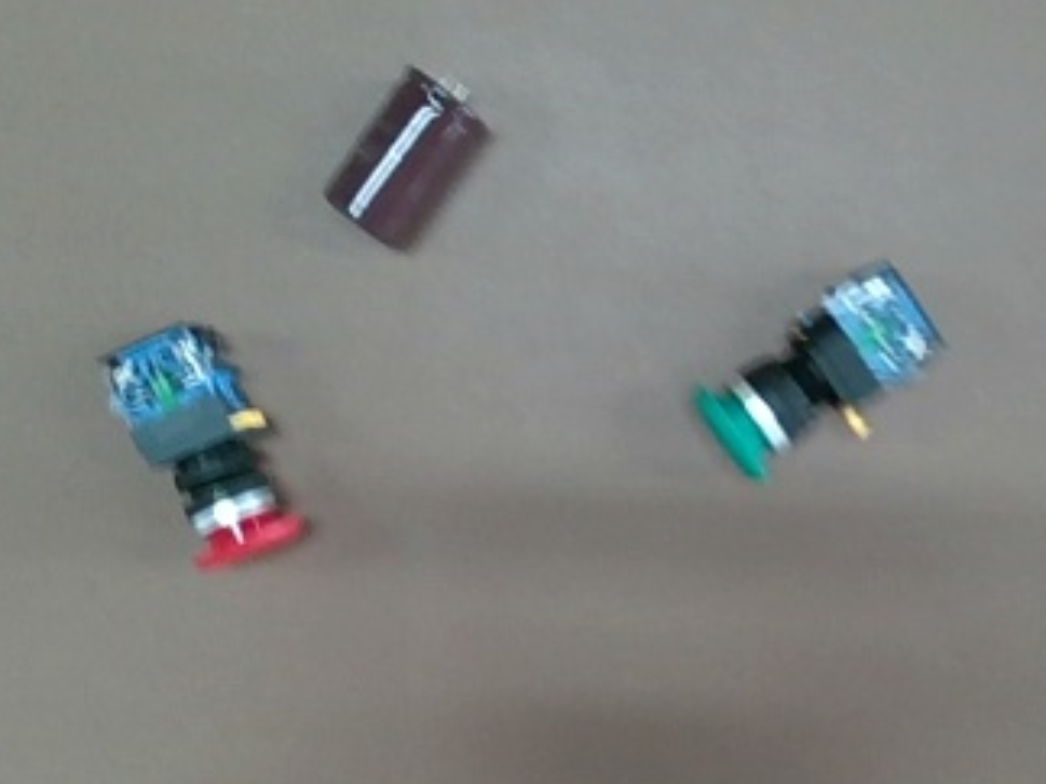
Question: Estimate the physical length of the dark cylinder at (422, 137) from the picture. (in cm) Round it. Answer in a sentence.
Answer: The longest measurement of the dark cylinder at (422, 137) is around 5 cm.

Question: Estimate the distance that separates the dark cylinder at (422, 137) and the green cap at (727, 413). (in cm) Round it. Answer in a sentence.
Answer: From the dark cylinder at (422, 137) to the green cap at (727, 413) it is 13 cm.

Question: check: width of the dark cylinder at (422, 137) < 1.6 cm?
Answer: Nope

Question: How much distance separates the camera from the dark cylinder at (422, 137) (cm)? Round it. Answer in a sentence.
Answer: The dark cylinder at (422, 137) appears at a camera distance of 40 cm.

